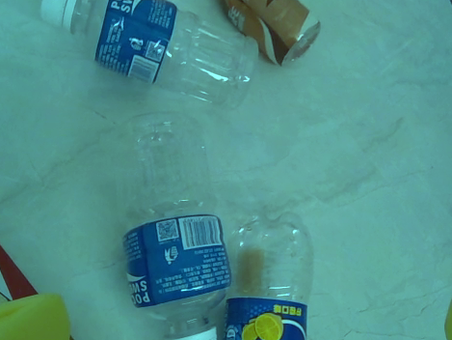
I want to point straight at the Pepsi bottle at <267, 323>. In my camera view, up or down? Direction: down.
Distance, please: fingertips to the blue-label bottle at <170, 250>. I'd put it at 0.135 m.
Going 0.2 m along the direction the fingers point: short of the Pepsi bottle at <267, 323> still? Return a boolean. False
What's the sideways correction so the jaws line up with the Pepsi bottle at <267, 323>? From here, 0.008 m to the right.
